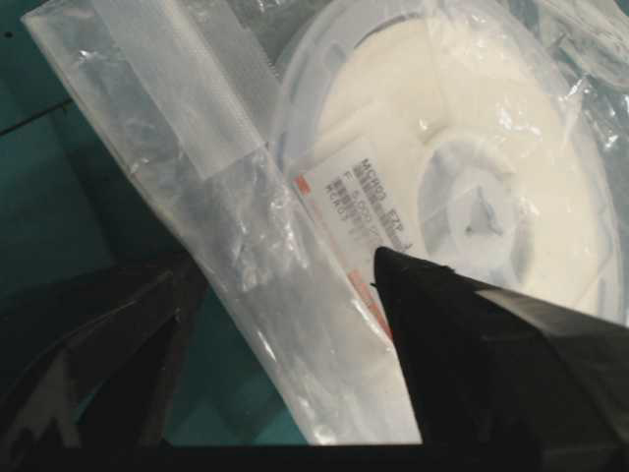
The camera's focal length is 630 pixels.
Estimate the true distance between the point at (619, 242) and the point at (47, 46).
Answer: 24.0 cm.
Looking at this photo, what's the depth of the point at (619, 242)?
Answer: 27.2 cm.
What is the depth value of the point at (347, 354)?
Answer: 18.0 cm.
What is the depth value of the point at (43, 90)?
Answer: 14.0 cm.
